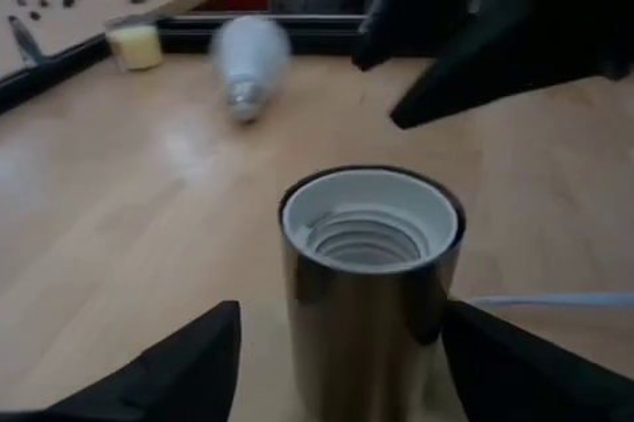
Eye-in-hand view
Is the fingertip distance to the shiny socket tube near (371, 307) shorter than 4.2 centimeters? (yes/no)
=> Yes
